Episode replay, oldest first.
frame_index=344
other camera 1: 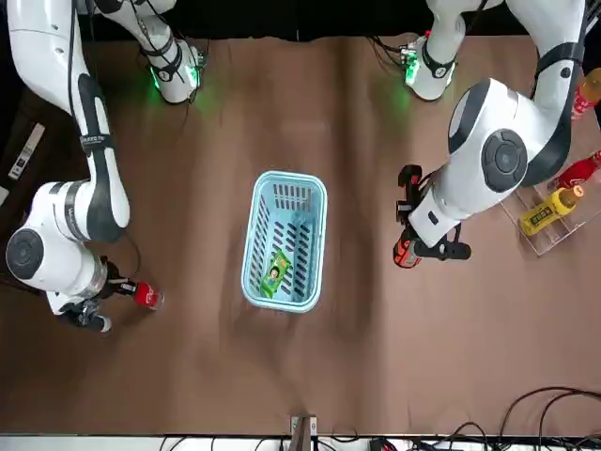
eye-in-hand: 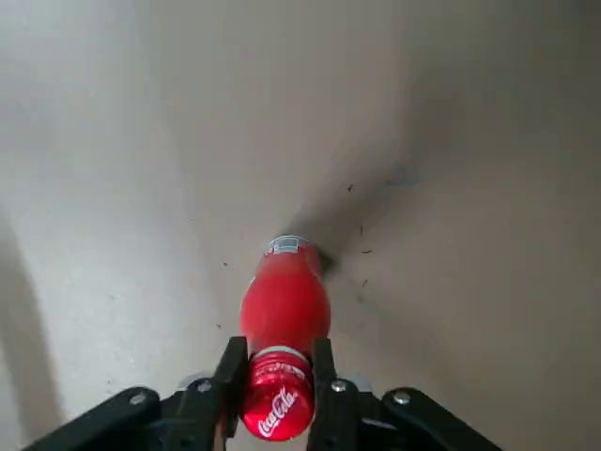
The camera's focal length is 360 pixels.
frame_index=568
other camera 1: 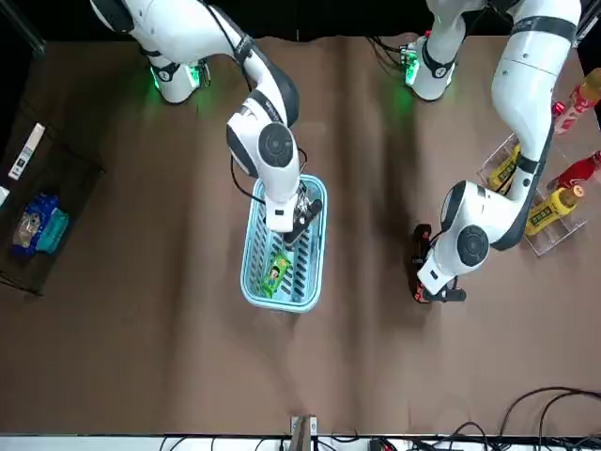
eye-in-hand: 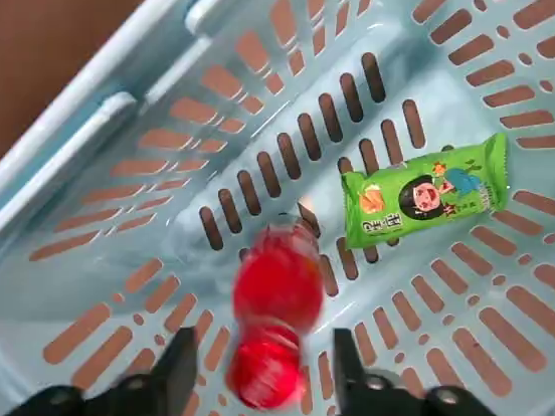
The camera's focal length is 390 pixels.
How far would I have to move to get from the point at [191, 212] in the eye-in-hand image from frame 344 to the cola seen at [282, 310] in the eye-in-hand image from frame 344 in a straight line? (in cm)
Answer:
16.3 cm
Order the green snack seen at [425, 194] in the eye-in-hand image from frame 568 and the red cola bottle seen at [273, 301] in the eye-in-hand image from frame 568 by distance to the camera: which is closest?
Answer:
the red cola bottle
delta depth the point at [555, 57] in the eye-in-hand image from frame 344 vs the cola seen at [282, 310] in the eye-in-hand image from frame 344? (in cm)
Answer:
11.4 cm
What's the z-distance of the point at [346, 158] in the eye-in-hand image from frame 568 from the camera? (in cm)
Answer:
30.5 cm
